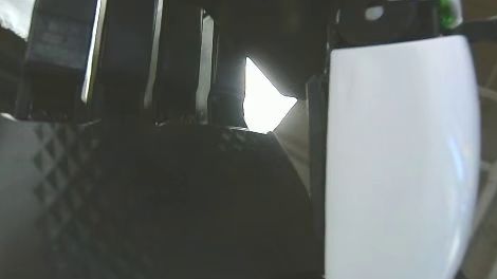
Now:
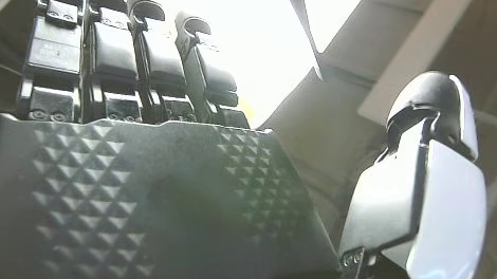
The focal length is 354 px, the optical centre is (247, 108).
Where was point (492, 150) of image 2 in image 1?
out of view
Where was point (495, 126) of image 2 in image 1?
out of view
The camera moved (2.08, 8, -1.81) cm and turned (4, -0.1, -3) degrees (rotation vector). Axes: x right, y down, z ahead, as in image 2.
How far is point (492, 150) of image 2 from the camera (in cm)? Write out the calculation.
Same point in image 1: out of view, so can't triangulate
Depth ≈ 213.5 cm
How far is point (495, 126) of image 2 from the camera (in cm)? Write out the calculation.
Same point in image 1: out of view, so can't triangulate
Depth ≈ 216.9 cm
